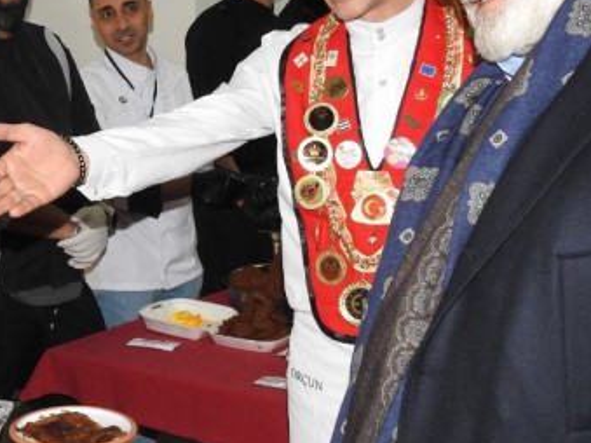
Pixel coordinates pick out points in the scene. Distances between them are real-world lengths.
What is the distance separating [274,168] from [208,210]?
0.48 metres

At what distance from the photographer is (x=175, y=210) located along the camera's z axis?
4.09m

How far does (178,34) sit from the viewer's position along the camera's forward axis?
18.4ft

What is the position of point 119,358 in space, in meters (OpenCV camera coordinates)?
(-0.48, 0.37, 2.81)

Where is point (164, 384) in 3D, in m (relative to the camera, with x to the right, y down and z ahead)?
(-0.34, 0.42, 2.69)

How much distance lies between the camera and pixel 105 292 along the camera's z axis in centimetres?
409

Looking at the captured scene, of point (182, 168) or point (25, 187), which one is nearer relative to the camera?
point (25, 187)

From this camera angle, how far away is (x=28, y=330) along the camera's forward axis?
302cm

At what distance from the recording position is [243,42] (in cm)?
488

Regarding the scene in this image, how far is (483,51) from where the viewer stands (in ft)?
4.75

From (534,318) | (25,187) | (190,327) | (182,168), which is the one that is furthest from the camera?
(190,327)

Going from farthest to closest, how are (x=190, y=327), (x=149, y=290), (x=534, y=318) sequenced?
(x=149, y=290) → (x=190, y=327) → (x=534, y=318)

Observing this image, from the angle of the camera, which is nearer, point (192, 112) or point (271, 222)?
point (192, 112)

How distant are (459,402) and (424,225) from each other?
0.82ft

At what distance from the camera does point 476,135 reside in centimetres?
136

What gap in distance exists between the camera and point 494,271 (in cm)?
123

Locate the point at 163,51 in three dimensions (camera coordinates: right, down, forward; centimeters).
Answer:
(-73, -94, 572)

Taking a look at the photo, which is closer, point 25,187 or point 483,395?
point 483,395

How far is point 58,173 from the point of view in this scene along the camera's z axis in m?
1.92

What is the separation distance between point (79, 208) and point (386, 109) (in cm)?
136

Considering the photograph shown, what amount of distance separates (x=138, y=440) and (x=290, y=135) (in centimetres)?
154

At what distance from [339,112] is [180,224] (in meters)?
1.97

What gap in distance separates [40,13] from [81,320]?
305cm
